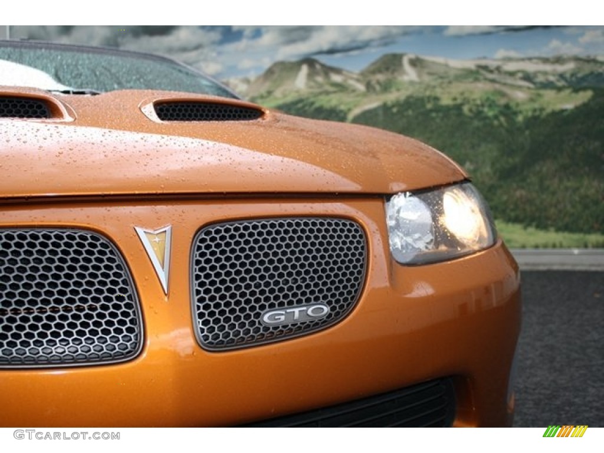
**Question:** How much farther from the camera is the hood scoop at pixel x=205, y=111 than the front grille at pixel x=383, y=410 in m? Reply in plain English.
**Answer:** The depth of the hood scoop at pixel x=205, y=111 exceeds that of the front grille at pixel x=383, y=410 by 0.5 meters.

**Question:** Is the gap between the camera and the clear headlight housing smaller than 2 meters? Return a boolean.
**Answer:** False

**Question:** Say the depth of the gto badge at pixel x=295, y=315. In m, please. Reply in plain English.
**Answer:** The gto badge at pixel x=295, y=315 has a depth from the camera of 2.3 meters.

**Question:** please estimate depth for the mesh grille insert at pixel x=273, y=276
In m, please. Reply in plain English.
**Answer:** The camera sees the mesh grille insert at pixel x=273, y=276 at a depth of 2.4 meters.

